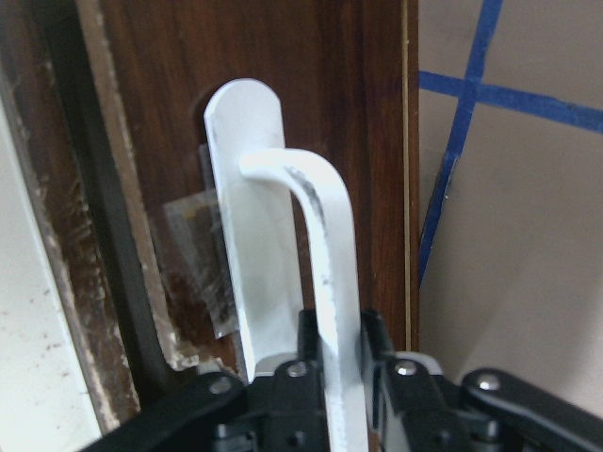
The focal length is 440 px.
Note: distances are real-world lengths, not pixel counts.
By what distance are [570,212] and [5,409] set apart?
0.252 metres

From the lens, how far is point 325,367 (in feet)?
0.441

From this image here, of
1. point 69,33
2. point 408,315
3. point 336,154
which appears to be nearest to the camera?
point 69,33

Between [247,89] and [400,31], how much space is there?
13.8 centimetres

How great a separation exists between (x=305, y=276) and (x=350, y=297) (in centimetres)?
2.9

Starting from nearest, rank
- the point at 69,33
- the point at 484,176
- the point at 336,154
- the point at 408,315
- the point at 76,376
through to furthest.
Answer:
the point at 69,33 → the point at 76,376 → the point at 336,154 → the point at 484,176 → the point at 408,315

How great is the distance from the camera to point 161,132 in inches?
4.97

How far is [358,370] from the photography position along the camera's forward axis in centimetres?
13.9

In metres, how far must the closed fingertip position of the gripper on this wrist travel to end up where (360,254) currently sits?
0.095

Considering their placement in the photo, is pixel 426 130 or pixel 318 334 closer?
pixel 318 334

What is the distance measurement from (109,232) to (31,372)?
5.2 cm

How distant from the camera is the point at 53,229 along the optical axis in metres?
0.132

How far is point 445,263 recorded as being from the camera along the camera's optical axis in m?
0.283

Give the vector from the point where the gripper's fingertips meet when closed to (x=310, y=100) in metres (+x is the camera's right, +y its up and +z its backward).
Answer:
(-0.011, 0.090, -0.025)

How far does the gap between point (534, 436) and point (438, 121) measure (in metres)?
0.197

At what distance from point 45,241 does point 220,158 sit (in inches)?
2.33

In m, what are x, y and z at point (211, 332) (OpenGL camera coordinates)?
(-0.033, -0.036, -0.147)

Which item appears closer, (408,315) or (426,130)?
(426,130)

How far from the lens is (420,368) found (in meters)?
0.108

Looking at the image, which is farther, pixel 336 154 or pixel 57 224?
pixel 336 154

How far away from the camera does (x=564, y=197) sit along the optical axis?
222 mm

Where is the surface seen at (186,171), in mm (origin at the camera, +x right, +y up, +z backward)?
(-37, 16, -132)

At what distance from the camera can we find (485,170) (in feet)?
0.806

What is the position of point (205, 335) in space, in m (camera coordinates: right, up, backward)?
(-0.034, -0.037, -0.146)

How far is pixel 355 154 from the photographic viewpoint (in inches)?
9.08

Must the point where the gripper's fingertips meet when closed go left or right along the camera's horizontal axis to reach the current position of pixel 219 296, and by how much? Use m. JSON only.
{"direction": "left", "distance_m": 0.041}

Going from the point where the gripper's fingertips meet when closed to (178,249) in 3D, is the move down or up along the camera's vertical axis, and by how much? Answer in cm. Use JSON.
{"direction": "up", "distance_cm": 3.1}
